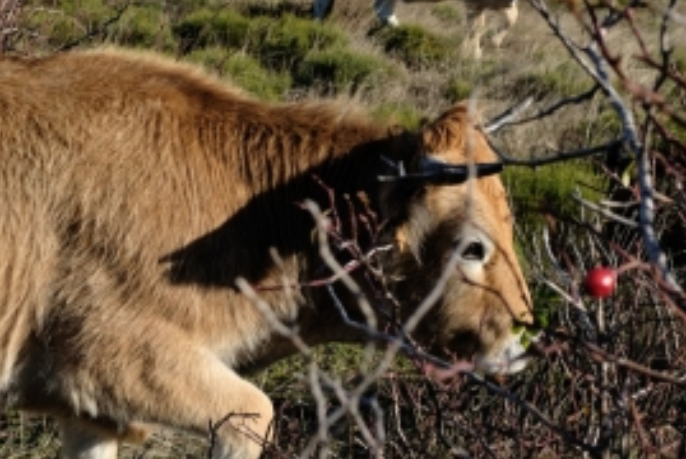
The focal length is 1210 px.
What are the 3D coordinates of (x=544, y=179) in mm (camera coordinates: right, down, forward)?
(1502, -370, 8958)

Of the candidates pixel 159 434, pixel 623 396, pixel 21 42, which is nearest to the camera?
pixel 623 396

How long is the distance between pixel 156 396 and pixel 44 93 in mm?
1195

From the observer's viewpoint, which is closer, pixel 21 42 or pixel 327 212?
pixel 327 212

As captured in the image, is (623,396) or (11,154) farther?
(11,154)

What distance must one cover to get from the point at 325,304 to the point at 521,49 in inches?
575

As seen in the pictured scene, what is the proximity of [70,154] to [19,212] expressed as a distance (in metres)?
0.28

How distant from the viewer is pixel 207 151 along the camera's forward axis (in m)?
4.60

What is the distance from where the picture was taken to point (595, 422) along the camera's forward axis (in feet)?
11.0

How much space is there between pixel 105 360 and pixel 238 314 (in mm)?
500

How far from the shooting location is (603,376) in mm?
3033

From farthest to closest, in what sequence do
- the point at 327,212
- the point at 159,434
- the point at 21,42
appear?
1. the point at 21,42
2. the point at 159,434
3. the point at 327,212

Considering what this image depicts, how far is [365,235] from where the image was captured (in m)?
4.52

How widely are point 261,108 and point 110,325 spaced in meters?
1.10

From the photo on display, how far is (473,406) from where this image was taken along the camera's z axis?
14.6ft

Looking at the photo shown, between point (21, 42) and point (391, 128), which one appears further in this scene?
point (21, 42)

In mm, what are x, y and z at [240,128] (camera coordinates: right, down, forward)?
(-393, -389, 4711)

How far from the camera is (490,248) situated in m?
4.29

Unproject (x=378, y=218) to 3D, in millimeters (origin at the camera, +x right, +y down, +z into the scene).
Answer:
(134, -42, 4521)

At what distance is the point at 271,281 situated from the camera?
460 cm

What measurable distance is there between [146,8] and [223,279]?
1187 cm

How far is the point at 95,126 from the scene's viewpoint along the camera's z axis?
4.45 meters

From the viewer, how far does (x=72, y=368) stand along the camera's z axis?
4.31 m
